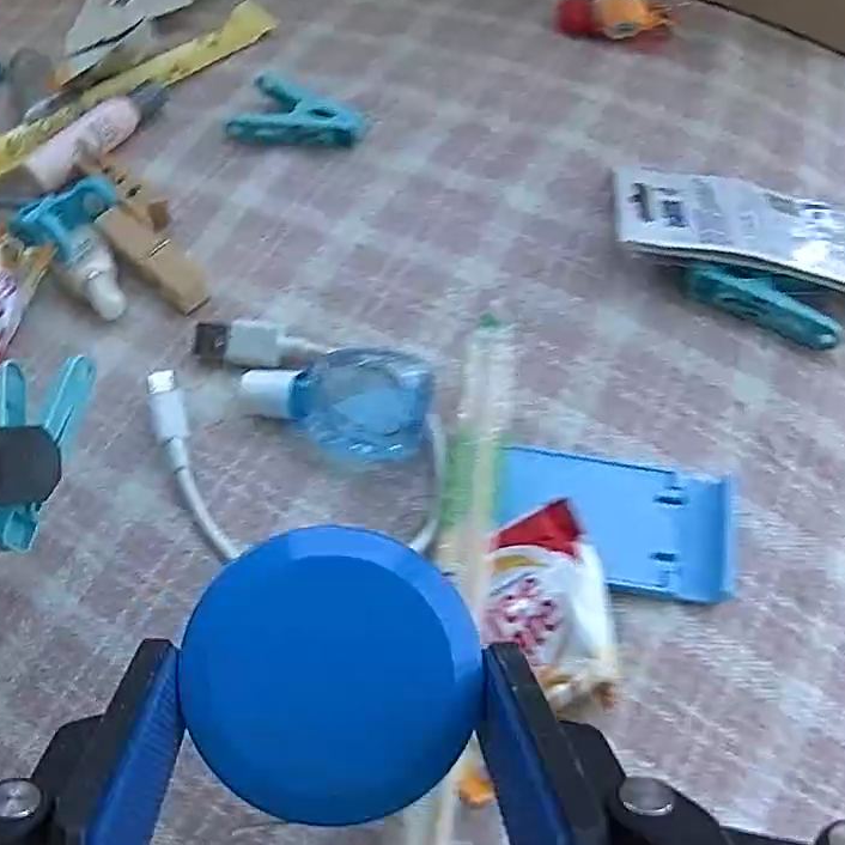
If your eyes travel up the frame, which of the small blue bottle at [363, 405] or the round blue disc is the final one they meet?
=> the small blue bottle
To stretch a string straight from the camera to one object, which needs the longer string, the round blue disc or the small blue bottle at [363, 405]?
=> the small blue bottle
Assuming they are the same real size, which would fill more of this camera's frame, the small blue bottle at [363, 405] or the round blue disc?
=> the round blue disc
Treated as a south-up map, would the round blue disc lie to the south of the small blue bottle at [363, 405]?
=> no
